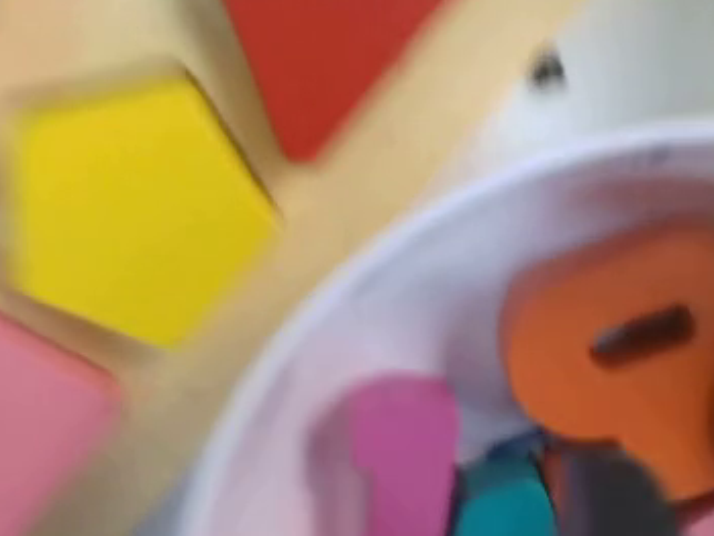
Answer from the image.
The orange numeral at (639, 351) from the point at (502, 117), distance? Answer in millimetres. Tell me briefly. The distance of the orange numeral at (639, 351) from the point at (502, 117) is about 38 millimetres.
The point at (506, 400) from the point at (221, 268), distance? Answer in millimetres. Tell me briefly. The distance of the point at (506, 400) from the point at (221, 268) is about 48 millimetres.
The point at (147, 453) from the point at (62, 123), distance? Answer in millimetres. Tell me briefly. The distance of the point at (147, 453) from the point at (62, 123) is about 53 millimetres.
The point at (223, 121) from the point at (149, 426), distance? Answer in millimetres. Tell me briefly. The distance of the point at (223, 121) from the point at (149, 426) is about 48 millimetres.
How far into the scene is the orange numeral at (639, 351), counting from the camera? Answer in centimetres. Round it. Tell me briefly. The estimated depth of the orange numeral at (639, 351) from the camera is 18 centimetres.
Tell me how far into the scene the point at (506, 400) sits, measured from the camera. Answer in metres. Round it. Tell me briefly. In this image, the depth of the point at (506, 400) is roughly 0.19 metres.
